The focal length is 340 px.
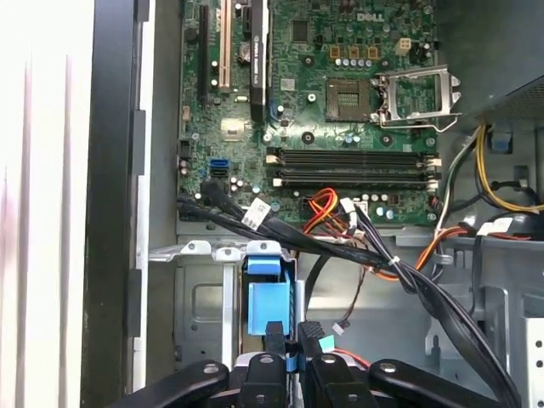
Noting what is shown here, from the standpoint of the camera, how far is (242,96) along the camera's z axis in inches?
12.45

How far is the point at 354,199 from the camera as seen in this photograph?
0.971ft

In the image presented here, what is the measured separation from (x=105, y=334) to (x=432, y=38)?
1.205 feet

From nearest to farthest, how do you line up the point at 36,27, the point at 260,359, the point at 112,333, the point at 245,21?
the point at 260,359 → the point at 112,333 → the point at 245,21 → the point at 36,27

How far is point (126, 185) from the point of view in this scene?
0.155 meters

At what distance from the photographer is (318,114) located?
321 millimetres

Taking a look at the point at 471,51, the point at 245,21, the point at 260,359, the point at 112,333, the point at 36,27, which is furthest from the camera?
the point at 36,27

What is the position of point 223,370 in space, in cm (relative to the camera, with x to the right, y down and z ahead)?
(-1.4, 5.0, 10.2)

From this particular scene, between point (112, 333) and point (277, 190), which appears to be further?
point (277, 190)

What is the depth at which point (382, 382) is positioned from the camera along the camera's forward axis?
0.104m

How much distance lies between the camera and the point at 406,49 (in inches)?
12.47

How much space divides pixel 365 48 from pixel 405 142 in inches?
3.93

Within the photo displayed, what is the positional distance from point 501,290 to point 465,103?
0.525 ft

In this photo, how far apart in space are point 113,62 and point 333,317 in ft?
0.918

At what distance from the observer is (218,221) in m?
0.257

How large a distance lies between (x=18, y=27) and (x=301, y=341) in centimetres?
40.3

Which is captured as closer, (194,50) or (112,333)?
(112,333)

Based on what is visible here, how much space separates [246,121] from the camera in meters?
0.317

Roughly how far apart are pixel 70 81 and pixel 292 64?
0.731 feet

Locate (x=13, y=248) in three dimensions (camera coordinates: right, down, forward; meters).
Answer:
(-0.251, 0.040, 0.326)

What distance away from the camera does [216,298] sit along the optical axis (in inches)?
12.68

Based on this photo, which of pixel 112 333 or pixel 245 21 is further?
pixel 245 21

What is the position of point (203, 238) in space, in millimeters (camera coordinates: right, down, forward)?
(-63, 29, 322)
